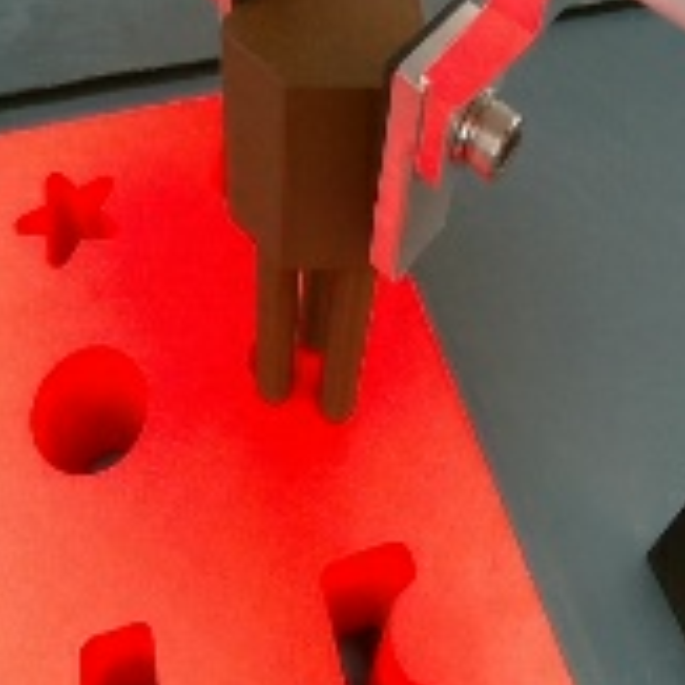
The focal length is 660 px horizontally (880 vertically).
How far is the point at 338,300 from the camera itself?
0.561ft

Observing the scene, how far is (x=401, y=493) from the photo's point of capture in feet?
0.639

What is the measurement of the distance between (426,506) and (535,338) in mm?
121

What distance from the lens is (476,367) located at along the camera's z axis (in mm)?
282

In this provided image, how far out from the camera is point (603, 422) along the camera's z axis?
276mm

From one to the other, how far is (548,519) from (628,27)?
277 millimetres

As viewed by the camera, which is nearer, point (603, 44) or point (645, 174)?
point (645, 174)

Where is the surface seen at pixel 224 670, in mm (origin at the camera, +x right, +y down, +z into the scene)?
(-30, 62, 166)

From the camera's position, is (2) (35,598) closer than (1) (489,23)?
No

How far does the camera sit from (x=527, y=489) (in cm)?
25.7

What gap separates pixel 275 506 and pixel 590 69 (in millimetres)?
305

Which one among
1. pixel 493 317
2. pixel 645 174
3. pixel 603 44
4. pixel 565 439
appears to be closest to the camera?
pixel 565 439

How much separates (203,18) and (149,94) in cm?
4.3

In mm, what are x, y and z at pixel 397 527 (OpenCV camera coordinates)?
(15, 39, 190)

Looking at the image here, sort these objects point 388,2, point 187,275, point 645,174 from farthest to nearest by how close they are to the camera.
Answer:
point 645,174
point 187,275
point 388,2

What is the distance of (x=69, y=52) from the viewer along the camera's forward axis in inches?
12.94

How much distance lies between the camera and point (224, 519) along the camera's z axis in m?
0.185

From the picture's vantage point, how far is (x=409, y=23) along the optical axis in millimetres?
130

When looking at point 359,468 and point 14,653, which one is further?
point 359,468

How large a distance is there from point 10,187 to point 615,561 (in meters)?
0.245

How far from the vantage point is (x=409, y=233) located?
126mm

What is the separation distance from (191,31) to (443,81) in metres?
0.276

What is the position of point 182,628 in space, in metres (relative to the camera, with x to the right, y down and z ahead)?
(-0.041, 0.055, 0.170)
